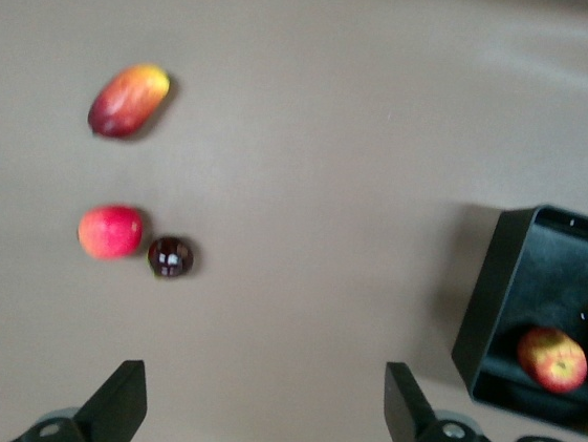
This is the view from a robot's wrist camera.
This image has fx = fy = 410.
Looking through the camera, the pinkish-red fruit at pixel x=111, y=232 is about 0.518 metres away.
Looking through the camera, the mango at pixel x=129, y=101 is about 0.516 metres away.
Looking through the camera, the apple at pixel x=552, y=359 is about 0.493 metres away.
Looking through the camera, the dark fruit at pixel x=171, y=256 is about 0.531 metres away.
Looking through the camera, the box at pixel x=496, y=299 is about 0.477 metres away.
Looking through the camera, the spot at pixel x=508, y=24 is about 0.531 metres away.
